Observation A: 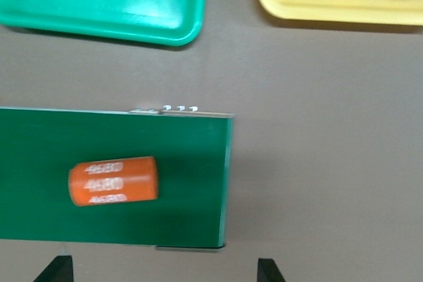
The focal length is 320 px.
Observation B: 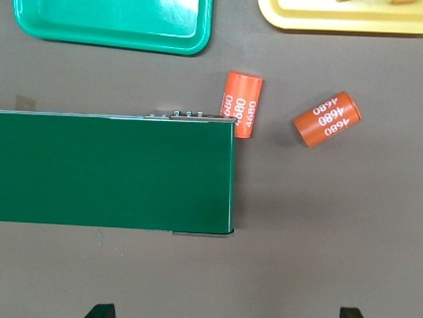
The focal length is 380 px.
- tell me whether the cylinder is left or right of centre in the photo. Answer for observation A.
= left
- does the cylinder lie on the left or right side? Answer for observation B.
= right
